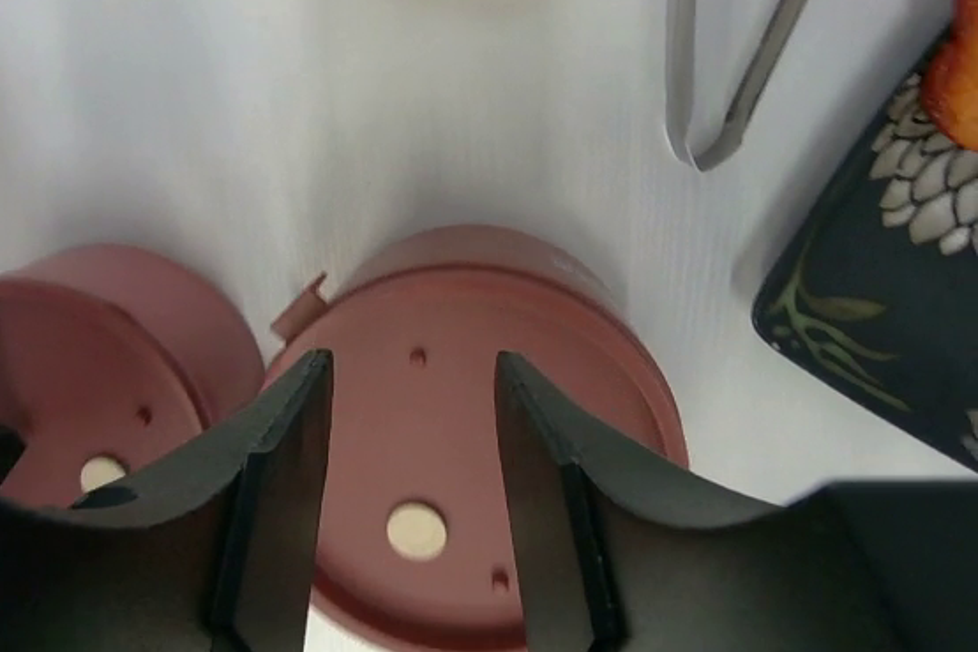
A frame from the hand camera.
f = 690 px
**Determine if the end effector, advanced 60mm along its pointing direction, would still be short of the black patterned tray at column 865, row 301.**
Yes

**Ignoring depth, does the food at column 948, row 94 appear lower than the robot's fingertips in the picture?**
No.

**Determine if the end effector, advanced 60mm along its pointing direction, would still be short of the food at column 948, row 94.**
Yes

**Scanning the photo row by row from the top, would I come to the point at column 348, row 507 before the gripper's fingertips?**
No.

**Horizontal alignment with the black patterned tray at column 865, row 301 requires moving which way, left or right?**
Right!

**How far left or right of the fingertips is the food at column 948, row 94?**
Just about 193mm right.

